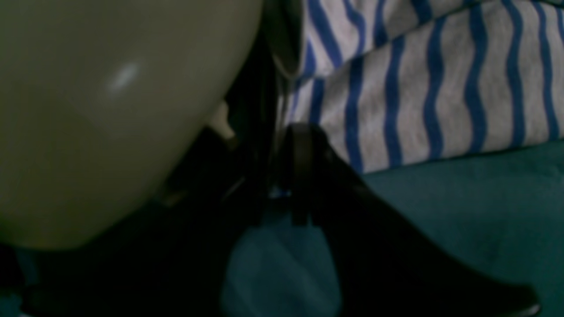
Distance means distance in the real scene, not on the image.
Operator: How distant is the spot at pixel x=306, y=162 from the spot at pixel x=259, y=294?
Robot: 8.1 cm
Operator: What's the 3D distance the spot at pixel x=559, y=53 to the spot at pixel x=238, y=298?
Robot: 20.5 cm
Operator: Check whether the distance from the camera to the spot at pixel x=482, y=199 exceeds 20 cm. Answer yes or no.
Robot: no
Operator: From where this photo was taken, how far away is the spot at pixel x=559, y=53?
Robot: 11.5 cm
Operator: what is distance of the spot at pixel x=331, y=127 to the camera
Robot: 12.0 cm
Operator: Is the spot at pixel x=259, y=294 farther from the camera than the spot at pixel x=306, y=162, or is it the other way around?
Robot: the spot at pixel x=259, y=294
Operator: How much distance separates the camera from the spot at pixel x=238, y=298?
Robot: 12.7 cm
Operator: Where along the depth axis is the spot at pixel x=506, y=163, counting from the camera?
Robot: 12.2 cm
